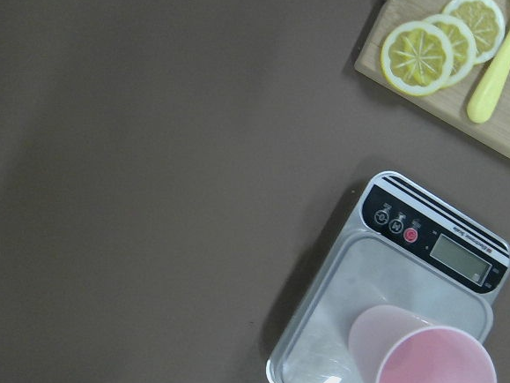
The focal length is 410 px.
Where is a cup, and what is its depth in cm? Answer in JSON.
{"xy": [420, 365], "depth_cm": 30.4}
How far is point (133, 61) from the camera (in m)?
0.331
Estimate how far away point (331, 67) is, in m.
0.348
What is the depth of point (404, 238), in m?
0.339
